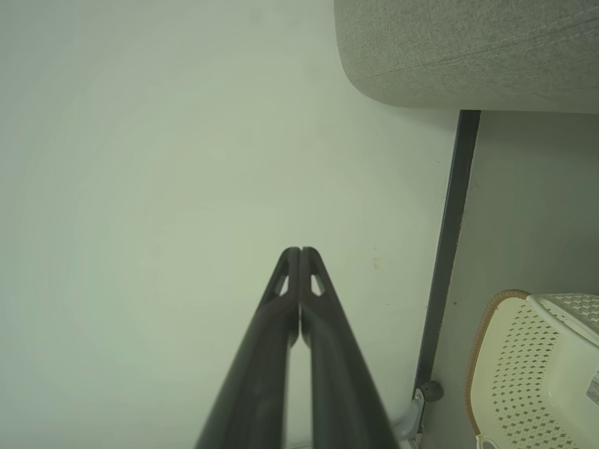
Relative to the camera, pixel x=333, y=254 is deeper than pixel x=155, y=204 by 10.3cm.
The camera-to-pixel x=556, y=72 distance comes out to 17.0cm.
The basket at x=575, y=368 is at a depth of 44.5cm.
